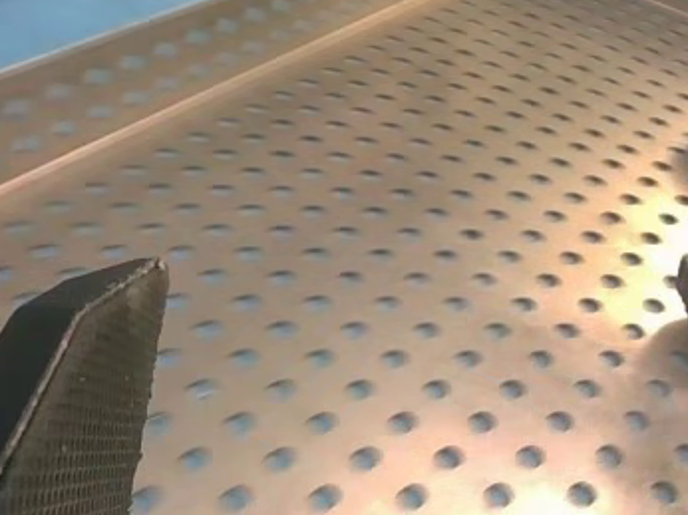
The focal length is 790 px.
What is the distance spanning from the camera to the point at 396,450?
0.192 metres

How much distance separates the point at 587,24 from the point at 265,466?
284mm

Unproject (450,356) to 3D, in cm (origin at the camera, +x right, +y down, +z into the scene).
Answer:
(2.9, 2.7, 21.3)

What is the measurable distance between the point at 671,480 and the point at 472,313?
0.067 m

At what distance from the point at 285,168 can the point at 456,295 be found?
0.077 meters

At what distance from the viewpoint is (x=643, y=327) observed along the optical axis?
23.0 cm

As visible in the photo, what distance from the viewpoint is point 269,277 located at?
226mm

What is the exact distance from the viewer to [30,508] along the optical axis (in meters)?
0.065

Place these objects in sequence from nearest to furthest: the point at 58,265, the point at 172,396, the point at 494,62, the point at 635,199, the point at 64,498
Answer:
the point at 64,498 → the point at 172,396 → the point at 58,265 → the point at 635,199 → the point at 494,62

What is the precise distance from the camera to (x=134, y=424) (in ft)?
0.301

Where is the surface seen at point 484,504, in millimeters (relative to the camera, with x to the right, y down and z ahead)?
(33, 58, 186)

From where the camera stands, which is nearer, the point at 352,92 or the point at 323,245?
the point at 323,245

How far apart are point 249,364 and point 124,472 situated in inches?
4.47

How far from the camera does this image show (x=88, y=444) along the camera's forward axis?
7.7 cm

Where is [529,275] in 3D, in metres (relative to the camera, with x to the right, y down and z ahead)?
(0.058, 0.005, 0.239)

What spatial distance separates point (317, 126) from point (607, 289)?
118 mm

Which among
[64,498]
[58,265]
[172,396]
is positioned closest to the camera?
[64,498]

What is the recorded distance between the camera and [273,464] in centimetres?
18.3

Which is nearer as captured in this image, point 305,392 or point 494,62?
point 305,392

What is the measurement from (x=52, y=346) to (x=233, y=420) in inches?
4.65

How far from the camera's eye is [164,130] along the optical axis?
27.7 cm

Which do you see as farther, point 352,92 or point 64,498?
point 352,92

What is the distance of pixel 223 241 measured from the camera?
23.6 cm
